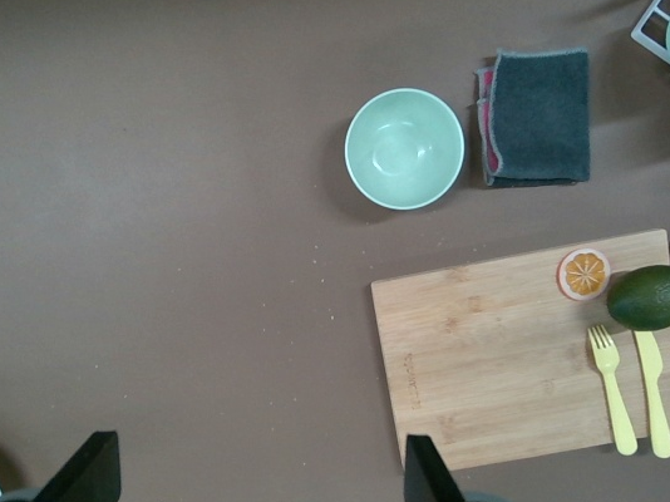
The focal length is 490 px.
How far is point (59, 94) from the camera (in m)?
0.547
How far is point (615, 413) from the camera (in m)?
0.552
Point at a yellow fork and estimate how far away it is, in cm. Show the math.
Pixel: (612, 387)
Opposite edges: (598, 325), (630, 454)
Size in pixels = sqrt((630 - 598)**2 + (454 - 325)**2) = 133 px
Real size ~ 15.8 cm
Distance from the camera = focal length * real size / size in pixels = 490 * 15.8 / 133 = 58.2 cm
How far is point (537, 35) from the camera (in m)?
0.522
